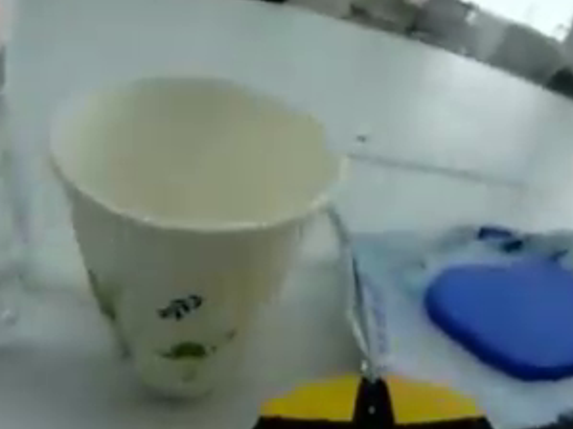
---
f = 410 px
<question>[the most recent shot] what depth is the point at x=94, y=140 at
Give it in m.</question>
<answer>0.093 meters.</answer>
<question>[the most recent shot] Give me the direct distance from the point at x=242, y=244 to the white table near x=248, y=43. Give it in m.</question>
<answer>0.437 meters.</answer>
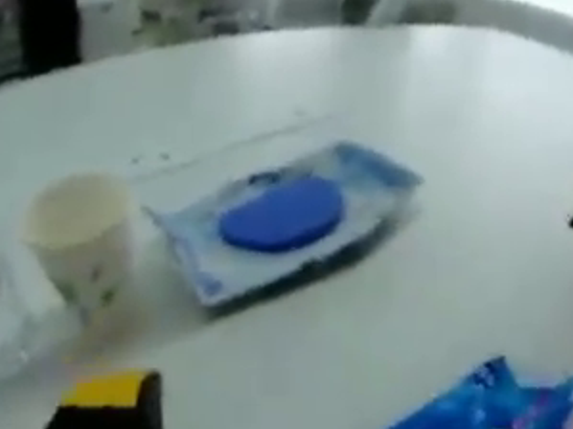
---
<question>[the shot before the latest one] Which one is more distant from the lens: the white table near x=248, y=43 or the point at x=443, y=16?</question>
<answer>The point at x=443, y=16.</answer>
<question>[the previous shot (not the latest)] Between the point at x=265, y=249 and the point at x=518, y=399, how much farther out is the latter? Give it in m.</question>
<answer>0.046 meters.</answer>
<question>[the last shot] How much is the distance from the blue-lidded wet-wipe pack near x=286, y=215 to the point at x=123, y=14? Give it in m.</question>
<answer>2.911 meters.</answer>
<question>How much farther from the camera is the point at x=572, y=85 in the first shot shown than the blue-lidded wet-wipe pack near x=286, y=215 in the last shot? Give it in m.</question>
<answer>1.572 meters.</answer>
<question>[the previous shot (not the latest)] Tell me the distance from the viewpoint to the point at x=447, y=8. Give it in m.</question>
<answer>2.403 meters.</answer>
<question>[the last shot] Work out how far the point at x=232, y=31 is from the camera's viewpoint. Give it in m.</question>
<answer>2.453 meters.</answer>
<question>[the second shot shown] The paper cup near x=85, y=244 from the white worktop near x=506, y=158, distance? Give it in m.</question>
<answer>0.460 meters.</answer>
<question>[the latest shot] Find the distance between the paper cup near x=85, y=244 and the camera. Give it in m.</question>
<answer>0.191 meters.</answer>
